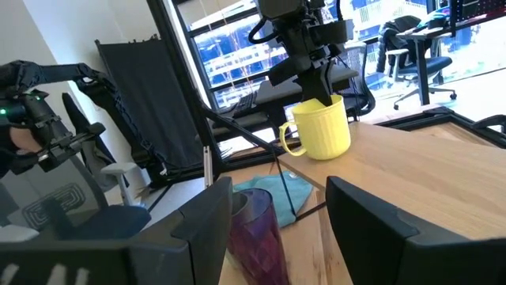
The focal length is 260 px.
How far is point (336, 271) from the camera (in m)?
0.405
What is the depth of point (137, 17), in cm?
332.2
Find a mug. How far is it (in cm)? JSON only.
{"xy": [321, 126], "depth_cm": 40.8}
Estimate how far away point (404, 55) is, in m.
3.155
